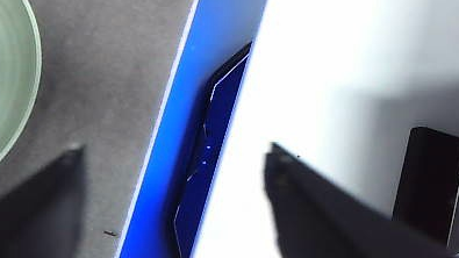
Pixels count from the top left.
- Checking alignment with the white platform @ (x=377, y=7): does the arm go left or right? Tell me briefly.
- right
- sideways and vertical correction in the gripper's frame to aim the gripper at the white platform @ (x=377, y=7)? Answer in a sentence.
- Go 5.9 inches right and 1.4 inches down.
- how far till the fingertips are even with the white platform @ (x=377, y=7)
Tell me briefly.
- Roughly 10.6 inches.
